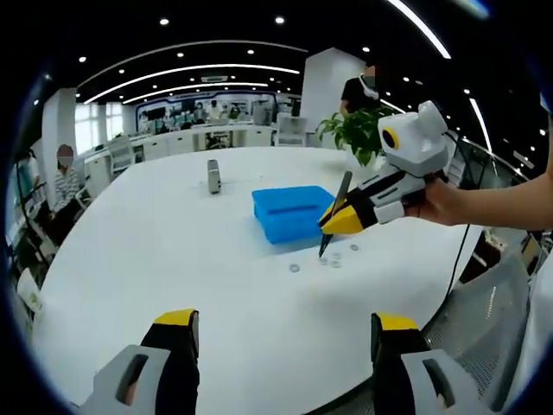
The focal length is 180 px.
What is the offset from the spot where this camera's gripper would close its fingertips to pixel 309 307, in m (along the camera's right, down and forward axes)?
(0.027, 0.050, 0.104)

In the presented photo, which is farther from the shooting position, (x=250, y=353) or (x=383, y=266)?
(x=383, y=266)

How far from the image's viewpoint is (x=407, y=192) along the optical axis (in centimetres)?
15.8

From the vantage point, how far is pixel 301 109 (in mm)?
3170

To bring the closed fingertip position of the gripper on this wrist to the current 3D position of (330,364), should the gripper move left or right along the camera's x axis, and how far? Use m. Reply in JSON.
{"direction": "right", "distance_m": 0.045}

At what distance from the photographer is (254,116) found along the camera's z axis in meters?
2.881

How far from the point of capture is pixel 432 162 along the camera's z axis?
0.136 meters

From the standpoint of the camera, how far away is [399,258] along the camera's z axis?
0.312 meters

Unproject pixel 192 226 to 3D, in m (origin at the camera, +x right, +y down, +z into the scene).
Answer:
(-0.192, 0.003, 0.338)

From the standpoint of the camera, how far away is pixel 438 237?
39.0 centimetres

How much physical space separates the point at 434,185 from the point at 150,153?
289.0 centimetres

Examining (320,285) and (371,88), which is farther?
(371,88)

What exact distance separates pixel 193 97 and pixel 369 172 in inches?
229.08

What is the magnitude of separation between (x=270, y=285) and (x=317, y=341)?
0.102 m

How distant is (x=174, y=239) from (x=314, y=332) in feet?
0.937

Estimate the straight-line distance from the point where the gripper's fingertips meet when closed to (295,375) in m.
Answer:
0.104

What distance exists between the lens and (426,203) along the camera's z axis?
0.189 m

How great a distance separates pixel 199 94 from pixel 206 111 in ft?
2.504

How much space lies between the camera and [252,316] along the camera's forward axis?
0.202m

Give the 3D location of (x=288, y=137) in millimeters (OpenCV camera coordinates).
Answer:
(30, -1358, 2635)

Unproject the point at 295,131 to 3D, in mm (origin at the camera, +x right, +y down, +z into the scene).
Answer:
(155, -1480, 2646)

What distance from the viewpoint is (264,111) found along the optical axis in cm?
279.2

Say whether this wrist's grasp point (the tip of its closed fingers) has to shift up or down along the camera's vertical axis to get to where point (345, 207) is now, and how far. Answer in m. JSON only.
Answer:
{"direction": "up", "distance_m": 0.079}

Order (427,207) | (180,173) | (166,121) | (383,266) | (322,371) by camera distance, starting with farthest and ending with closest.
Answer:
(166,121) > (180,173) > (383,266) > (427,207) > (322,371)

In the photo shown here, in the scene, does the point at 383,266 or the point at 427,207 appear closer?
the point at 427,207

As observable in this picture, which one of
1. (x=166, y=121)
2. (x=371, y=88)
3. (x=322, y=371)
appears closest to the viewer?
(x=322, y=371)

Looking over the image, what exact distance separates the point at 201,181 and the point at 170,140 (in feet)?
7.252
